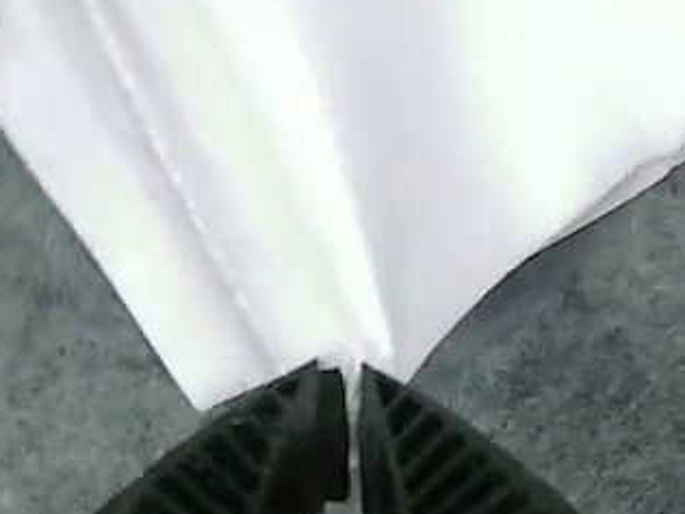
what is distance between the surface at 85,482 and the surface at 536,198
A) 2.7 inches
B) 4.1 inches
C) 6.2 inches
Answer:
B) 4.1 inches
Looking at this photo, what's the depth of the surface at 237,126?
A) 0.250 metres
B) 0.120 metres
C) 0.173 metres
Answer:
C) 0.173 metres
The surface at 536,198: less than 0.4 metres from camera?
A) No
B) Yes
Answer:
B) Yes
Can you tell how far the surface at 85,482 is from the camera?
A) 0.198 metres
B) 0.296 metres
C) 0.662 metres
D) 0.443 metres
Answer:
A) 0.198 metres
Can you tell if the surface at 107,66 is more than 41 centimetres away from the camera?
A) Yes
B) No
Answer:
B) No
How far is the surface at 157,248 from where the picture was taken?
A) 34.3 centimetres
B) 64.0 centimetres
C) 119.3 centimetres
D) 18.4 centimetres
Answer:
D) 18.4 centimetres
